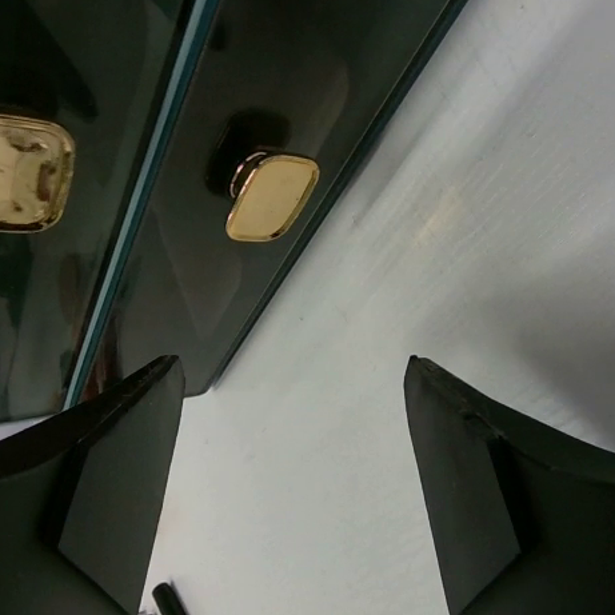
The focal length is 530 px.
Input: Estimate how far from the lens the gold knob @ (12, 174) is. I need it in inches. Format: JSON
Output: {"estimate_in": 5.3}
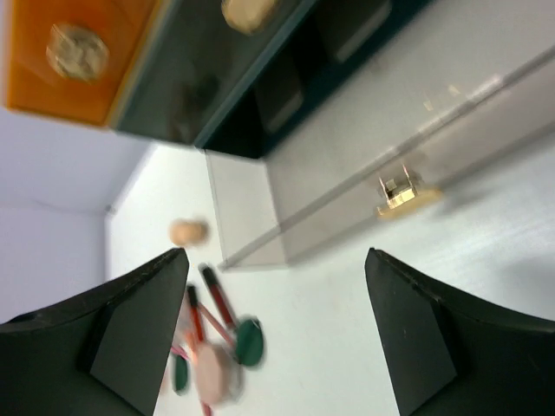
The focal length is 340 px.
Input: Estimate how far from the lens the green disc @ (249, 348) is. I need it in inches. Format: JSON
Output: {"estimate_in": 14.2}
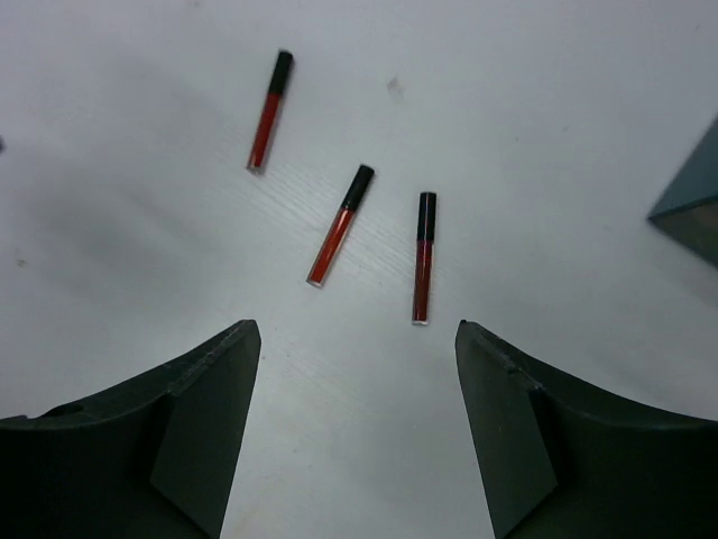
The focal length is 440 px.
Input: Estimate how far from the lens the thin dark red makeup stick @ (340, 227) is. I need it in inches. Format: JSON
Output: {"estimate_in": 13.7}
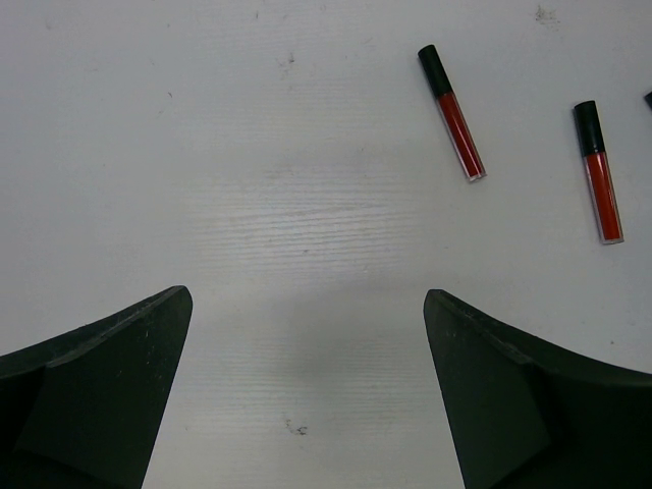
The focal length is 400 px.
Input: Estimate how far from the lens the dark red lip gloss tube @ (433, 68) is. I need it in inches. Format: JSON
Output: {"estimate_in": 11.1}
